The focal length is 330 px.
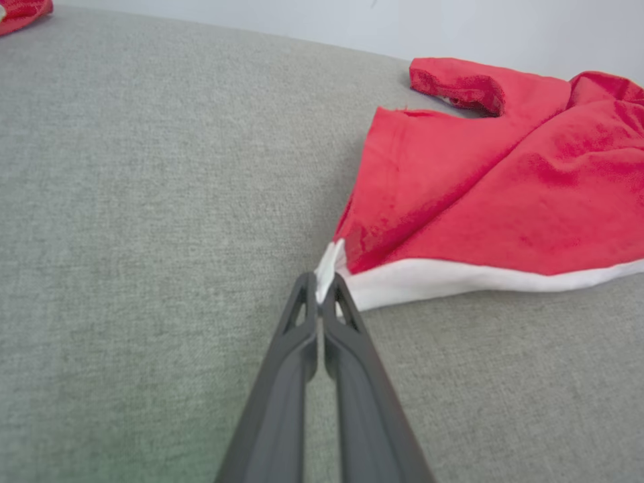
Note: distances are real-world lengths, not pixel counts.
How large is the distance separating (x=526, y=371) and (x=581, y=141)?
0.499 ft

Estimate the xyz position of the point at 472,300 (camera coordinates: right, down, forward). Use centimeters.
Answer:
(6.6, 2.6, 14.9)

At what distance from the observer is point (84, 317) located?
0.328ft

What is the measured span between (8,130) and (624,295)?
31.8 centimetres

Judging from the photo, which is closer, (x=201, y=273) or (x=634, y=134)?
(x=201, y=273)

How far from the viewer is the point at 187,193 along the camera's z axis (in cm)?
13.6

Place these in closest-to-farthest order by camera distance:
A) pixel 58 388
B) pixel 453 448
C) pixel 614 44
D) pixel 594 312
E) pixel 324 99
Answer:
pixel 58 388, pixel 453 448, pixel 594 312, pixel 324 99, pixel 614 44

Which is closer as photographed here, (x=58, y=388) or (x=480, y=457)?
(x=58, y=388)

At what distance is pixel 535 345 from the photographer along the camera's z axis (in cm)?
14.6

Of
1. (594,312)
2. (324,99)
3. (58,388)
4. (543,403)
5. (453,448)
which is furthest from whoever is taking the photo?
(324,99)

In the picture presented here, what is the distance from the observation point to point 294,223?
0.142m

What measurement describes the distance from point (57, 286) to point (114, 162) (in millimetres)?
58

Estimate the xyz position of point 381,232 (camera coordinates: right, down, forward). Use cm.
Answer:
(2.3, -0.4, 13.4)

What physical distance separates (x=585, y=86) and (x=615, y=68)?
618 millimetres

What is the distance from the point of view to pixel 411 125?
174 mm

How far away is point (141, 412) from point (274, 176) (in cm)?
10.5

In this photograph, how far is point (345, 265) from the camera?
0.124m

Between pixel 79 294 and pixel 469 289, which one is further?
pixel 469 289

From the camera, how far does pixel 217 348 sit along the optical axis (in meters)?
0.106

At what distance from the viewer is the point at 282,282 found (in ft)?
0.409

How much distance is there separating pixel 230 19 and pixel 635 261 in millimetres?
496

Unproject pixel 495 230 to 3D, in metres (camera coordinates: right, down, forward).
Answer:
(0.076, -0.005, 0.147)

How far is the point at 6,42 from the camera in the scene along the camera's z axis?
17.0cm
